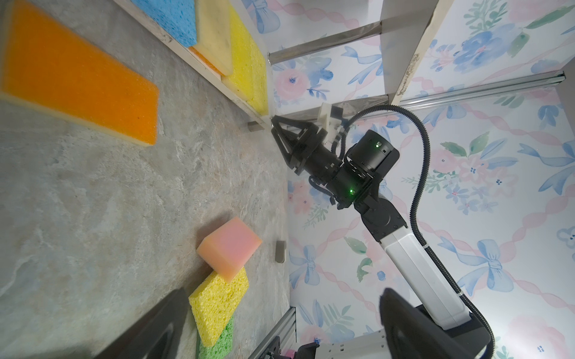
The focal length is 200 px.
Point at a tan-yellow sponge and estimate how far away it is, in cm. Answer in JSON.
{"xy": [214, 299], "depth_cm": 29.8}
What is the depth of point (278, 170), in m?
0.734
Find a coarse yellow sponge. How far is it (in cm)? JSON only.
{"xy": [258, 102], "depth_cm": 39.7}
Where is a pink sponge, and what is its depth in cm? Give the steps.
Pixel: (228, 247)
Edges: (211, 266), (249, 227)
Apparent span = √((249 - 211)² + (266 - 227)²) = 54 px
Real span ≈ 9.6 cm
Distance from the camera = focal length · real span / apparent span = 200 · 9.6 / 54 = 35.6 cm
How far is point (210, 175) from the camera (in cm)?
36.3
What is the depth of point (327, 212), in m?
0.837
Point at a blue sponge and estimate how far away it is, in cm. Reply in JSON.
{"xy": [172, 14], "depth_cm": 20.0}
